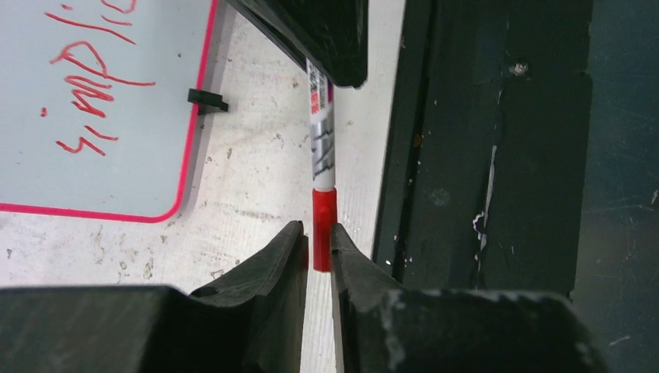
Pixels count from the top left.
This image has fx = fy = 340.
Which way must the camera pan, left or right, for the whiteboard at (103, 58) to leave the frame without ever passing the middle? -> Right.
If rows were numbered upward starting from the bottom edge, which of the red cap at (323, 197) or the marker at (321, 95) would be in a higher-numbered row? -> The marker.
